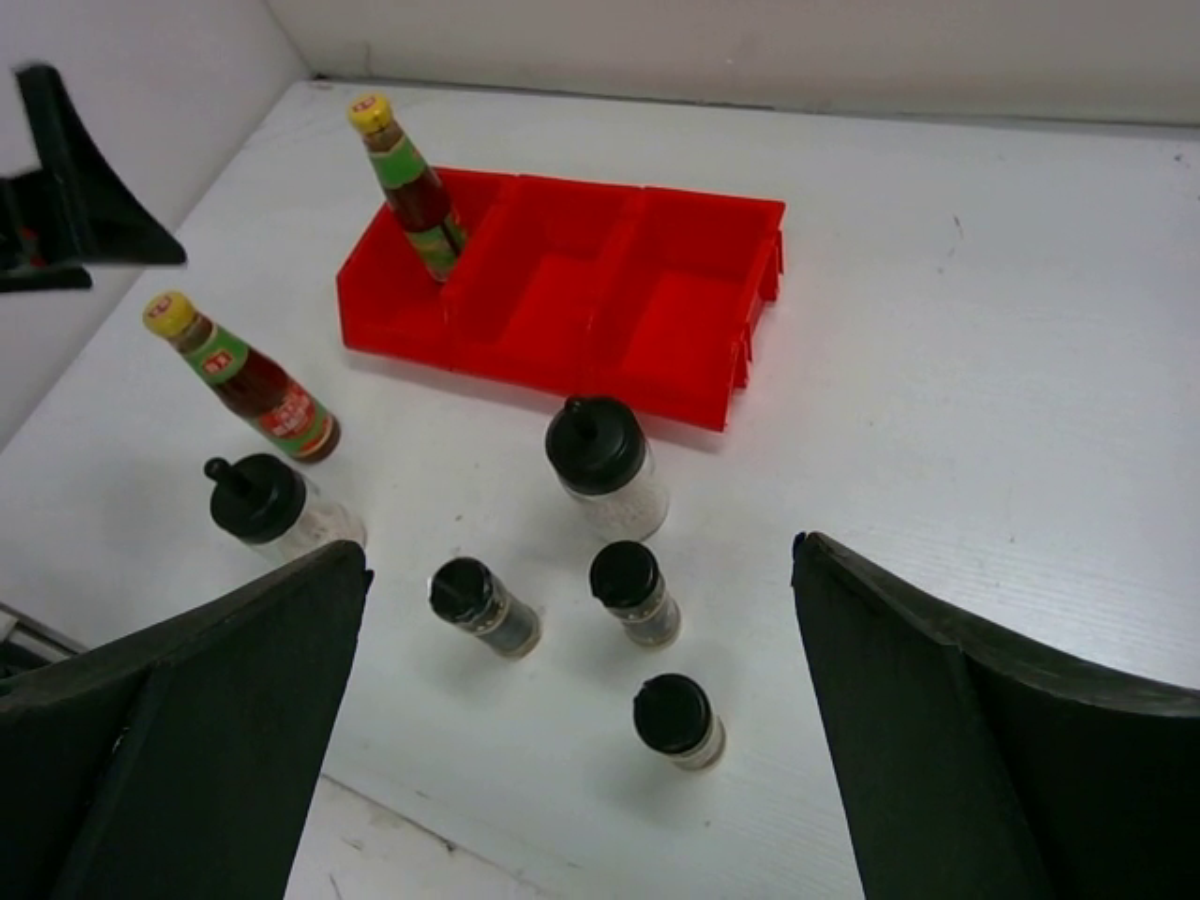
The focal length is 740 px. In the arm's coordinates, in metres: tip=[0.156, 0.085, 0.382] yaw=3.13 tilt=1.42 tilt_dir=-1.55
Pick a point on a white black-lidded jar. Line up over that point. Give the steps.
White black-lidded jar: pixel (597, 449)
Going straight down, the gripper lands at: (738, 786)
Error right in the picture ≈ -0.057 m
Error up in the picture ≈ 0.180 m
Picture right, in the arm's axes = (cos(yaw), sin(yaw)) = (cos(3.13), sin(3.13)) = (-1.000, 0.012)
Picture up, in the arm's axes = (-sin(yaw), cos(yaw)) = (-0.012, -1.000)
Move = error right × picture right + error up × picture up = -0.057 × (-1.000, 0.012) + 0.180 × (-0.012, -1.000) = (0.055, -0.181) m
New position = tip + move = (0.156, 0.085) + (0.055, -0.181) = (0.211, -0.096) m
Length of the move = √(0.055² + (-0.181)²) = 0.189 m
Lined up before the move (within 0.02 m)? 0.189 ≥ 0.02, so no
